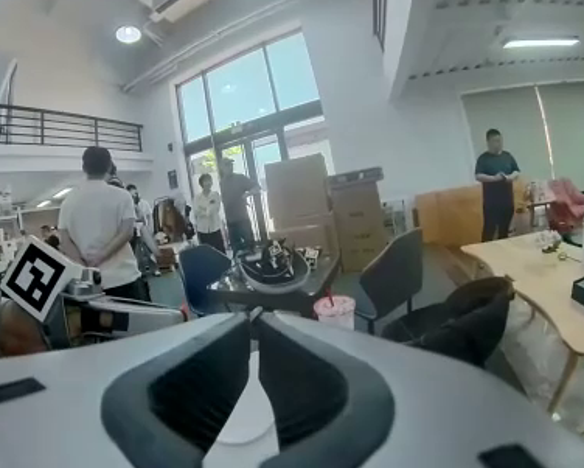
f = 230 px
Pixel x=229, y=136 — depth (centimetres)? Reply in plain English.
I'd say 476 cm.
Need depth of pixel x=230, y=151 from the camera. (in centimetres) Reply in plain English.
Roughly 485 cm.
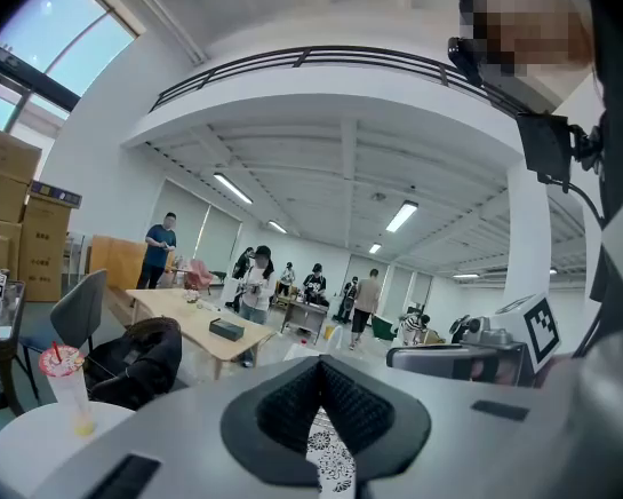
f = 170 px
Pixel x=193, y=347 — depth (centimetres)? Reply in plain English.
I'd say 178 cm.
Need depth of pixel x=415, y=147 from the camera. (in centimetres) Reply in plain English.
Roughly 146 cm.
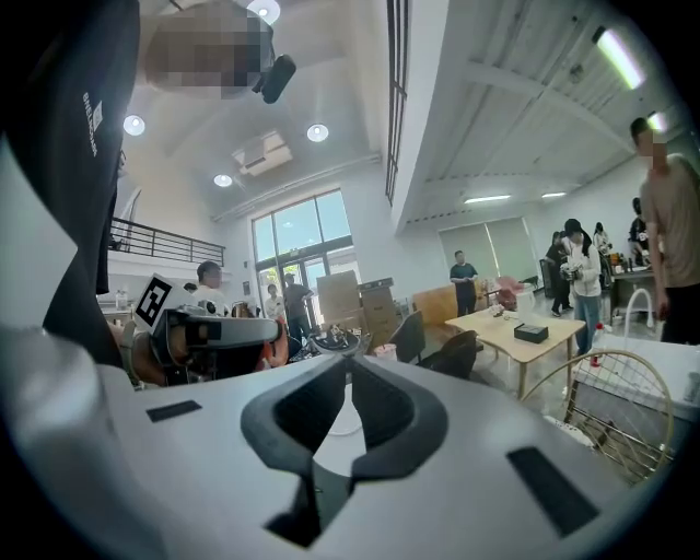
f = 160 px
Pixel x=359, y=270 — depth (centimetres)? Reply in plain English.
I'd say 444 cm.
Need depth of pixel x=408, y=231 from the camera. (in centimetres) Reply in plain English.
Roughly 426 cm.
